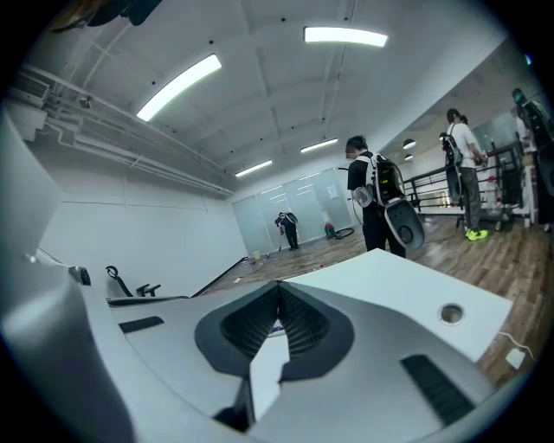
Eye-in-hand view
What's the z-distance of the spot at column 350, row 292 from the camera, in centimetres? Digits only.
36.1

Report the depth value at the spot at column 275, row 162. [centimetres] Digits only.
470.0

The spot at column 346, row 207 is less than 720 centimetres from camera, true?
yes

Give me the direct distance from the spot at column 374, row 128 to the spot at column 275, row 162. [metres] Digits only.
3.433

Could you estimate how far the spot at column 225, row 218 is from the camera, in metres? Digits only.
4.430

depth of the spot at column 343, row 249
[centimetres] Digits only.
257.6

